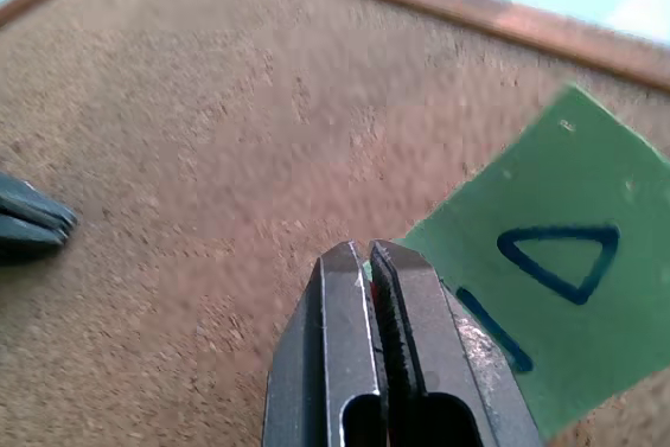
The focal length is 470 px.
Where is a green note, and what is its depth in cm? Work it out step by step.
Position in the image: (548, 262)
Opposite edges: (501, 154), (661, 369)
Size in pixels = √((661 - 501)² + (369 - 154)²) = 268 px
Physical size ≈ 5.2 cm
Depth = focal length × physical size / size in pixels = 470 × 5.2 / 268 = 9.1 cm
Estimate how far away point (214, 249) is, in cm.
14.0
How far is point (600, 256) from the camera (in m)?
0.091
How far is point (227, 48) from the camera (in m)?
0.195
